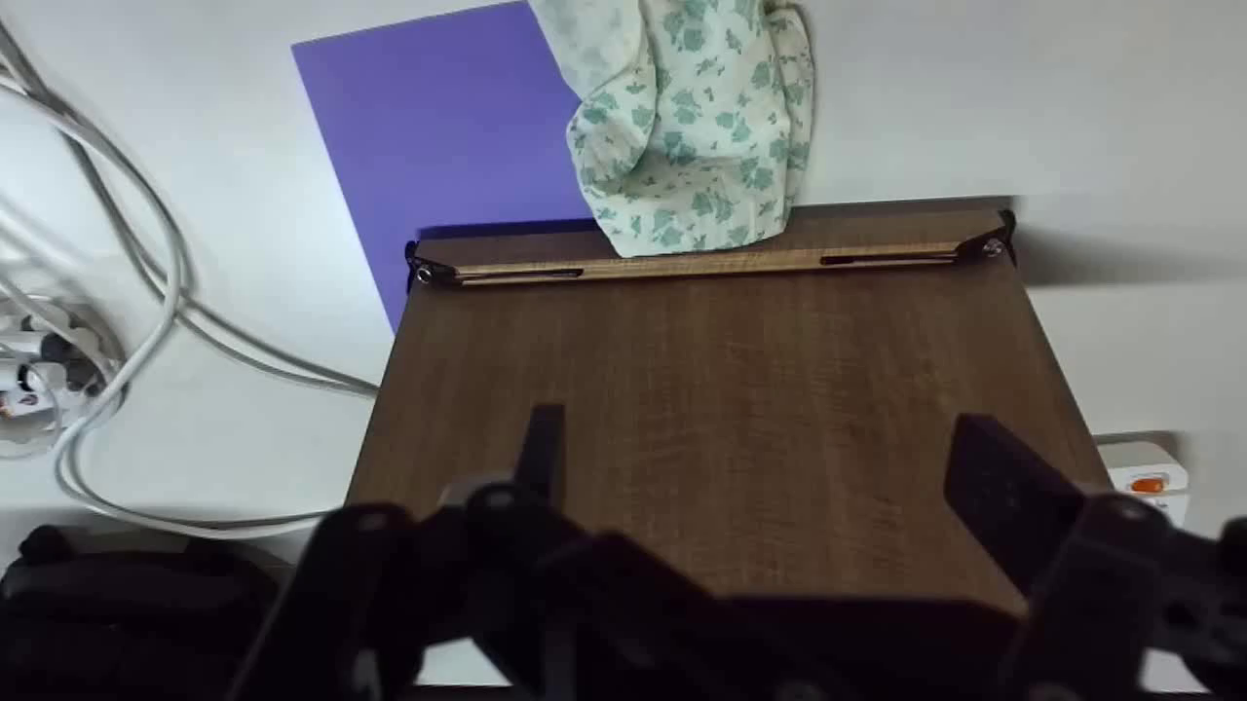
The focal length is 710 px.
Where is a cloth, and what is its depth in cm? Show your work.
Position in the image: (686, 71)
Edges: (567, 128), (810, 128)
Size in pixels = 810 - 567 = 243 px
True size: about 15.2 cm
Distance from the camera = focal length * true size / size in pixels = 710 * 15.2 / 243 = 44.4 cm
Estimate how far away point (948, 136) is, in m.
0.46
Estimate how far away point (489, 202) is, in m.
0.50
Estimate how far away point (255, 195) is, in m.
0.51
